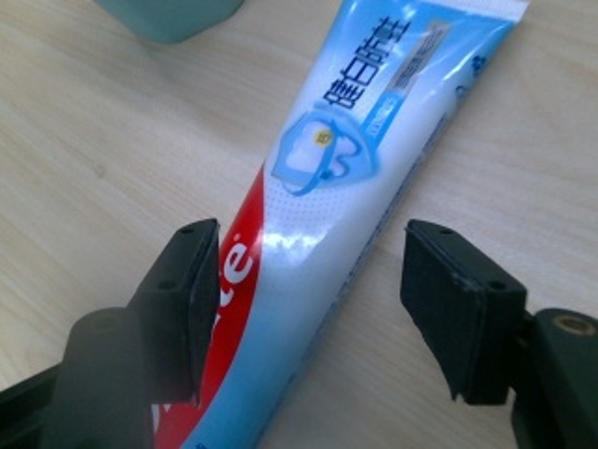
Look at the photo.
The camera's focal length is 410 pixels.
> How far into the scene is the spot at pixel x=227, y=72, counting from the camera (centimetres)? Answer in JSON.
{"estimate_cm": 16.3}
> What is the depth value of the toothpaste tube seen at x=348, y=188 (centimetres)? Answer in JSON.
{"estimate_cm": 11.5}
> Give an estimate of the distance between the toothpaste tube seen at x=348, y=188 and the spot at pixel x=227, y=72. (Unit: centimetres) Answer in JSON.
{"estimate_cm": 8.3}
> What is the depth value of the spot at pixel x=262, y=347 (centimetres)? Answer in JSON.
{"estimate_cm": 11.5}
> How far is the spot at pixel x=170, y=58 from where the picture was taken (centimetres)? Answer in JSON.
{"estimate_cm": 17.2}
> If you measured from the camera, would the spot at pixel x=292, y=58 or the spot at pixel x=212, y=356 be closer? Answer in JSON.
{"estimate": "spot at pixel x=212, y=356"}
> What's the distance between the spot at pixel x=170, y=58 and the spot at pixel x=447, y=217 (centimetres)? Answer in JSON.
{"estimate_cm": 13.0}
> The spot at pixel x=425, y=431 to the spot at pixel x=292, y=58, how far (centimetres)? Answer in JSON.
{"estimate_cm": 13.5}
